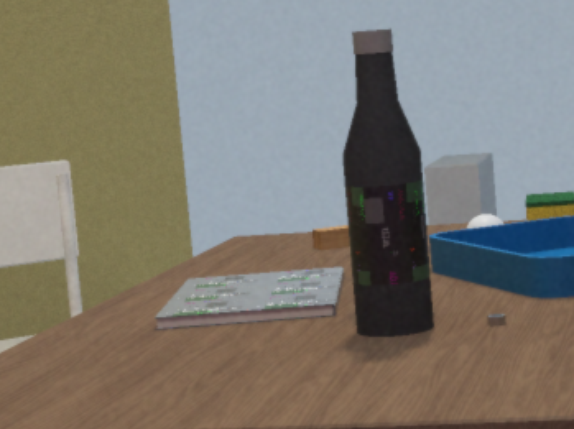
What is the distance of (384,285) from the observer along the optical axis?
47.61 inches

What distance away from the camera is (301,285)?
4.752ft

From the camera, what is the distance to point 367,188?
1204 millimetres

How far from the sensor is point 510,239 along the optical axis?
61.94 inches

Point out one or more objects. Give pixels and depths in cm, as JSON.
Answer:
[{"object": "bottle", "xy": [385, 201], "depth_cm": 120.2}, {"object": "tray", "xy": [573, 268], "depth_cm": 131.7}, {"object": "book", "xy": [254, 298], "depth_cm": 139.6}, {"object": "block", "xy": [331, 237], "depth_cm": 176.8}]

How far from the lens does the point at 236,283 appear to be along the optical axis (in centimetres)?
149.6

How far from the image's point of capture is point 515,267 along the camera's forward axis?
1355 mm

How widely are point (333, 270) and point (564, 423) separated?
627 millimetres

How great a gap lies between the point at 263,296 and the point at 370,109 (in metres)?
0.26

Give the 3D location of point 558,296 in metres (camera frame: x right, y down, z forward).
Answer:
(0.225, 0.068, 1.319)

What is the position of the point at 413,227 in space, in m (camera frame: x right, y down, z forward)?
(0.096, 0.010, 1.210)

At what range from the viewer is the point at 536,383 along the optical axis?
1.00m

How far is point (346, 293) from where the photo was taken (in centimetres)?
144.5

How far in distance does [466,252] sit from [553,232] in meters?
0.17

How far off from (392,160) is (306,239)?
2.261 feet
